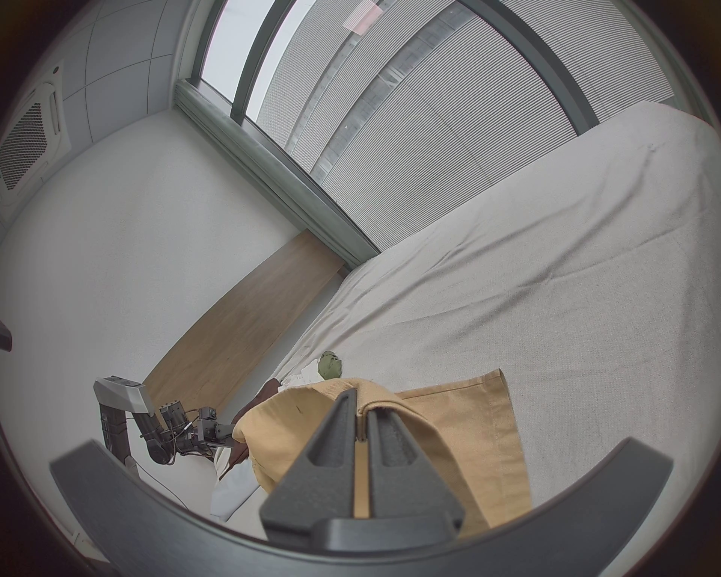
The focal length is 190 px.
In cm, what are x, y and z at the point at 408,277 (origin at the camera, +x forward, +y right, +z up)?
(61.4, 15.5, 4.0)

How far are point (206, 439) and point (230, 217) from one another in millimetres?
1272

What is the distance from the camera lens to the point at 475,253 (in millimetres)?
410

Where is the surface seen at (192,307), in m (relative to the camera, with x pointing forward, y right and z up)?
(0.858, -0.905, -0.097)

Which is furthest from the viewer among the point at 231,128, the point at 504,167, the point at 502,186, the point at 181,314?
the point at 231,128

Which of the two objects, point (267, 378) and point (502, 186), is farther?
point (267, 378)

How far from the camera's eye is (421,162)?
85.3 centimetres

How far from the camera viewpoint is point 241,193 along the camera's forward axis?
120.5 cm

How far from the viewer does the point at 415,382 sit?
11.15 inches

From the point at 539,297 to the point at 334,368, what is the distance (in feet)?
1.490

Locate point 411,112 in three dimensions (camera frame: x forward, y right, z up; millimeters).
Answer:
(710, 245, 839)

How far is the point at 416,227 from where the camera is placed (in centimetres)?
108.7

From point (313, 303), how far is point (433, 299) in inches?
37.86

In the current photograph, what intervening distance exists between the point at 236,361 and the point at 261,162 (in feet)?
4.057

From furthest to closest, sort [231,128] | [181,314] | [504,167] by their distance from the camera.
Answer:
[231,128] > [181,314] > [504,167]

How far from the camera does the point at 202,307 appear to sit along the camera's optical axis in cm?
89.0

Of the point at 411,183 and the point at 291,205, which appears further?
the point at 291,205

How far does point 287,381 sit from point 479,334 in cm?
56.4

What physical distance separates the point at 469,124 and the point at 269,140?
129.5 centimetres

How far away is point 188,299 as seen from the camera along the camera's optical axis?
85.4 centimetres

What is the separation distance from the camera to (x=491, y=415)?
161 millimetres

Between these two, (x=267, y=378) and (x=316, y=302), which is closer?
(x=267, y=378)

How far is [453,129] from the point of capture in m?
0.677
